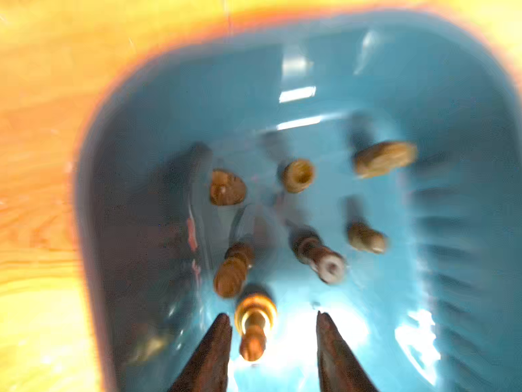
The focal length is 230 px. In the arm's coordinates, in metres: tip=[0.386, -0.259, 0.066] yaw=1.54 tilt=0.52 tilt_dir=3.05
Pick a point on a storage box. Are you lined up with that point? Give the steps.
Storage box: at (467, 210)
Spot straight below the gripper: (266, 288)
Offset right in the picture ≈ 0.100 m
Offset up in the picture ≈ 0.045 m
Picture right, in the arm's axes = (cos(yaw), sin(yaw)) = (cos(1.54), sin(1.54)) = (0.031, 1.000)
Picture up, in the arm's axes = (-sin(yaw), cos(yaw)) = (-1.000, 0.031)
Move = offset right · picture right + offset up · picture up = 0.100 · (0.031, 1.000) + 0.045 · (-1.000, 0.031) = (-0.042, 0.101) m
Goal = tip + move = (0.386, -0.259) + (-0.042, 0.101) = (0.344, -0.158) m
Length of the move = √((-0.042)² + 0.101²) = 0.109 m
Lined up (within 0.02 m)? 0.109 ≥ 0.02, so no
